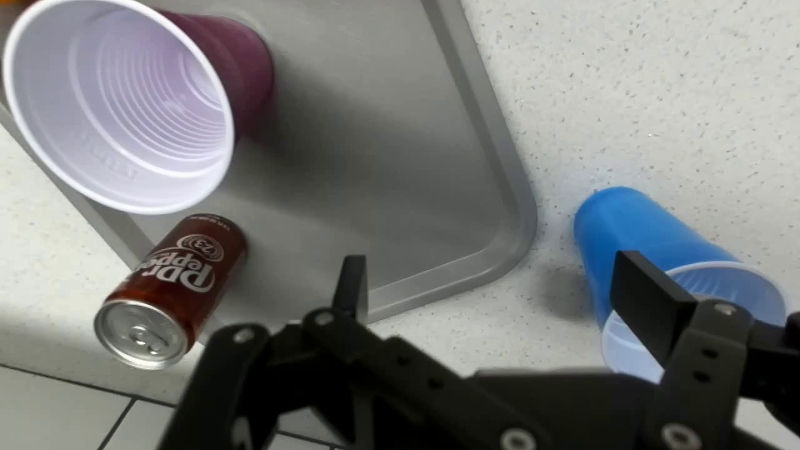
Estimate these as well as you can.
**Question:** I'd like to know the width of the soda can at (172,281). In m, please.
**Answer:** Looks like 0.055 m.

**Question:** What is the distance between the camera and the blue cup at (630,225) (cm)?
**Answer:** The depth is 26.9 cm.

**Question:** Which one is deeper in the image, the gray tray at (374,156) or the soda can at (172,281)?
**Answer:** That's the gray tray.

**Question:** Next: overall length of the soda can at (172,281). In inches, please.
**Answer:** Somewhere around 4.5 in.

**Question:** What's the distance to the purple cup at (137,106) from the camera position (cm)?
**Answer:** Approximately 23.9 cm.

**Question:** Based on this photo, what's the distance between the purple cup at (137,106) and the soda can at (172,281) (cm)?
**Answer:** Roughly 10.4 cm.

